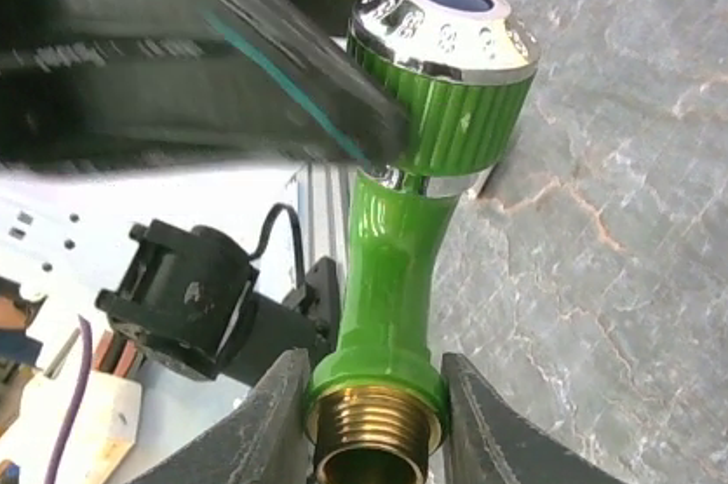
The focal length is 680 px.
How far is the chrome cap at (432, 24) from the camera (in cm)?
13.1
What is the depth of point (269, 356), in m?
0.460
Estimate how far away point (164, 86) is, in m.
0.127
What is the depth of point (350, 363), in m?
0.124
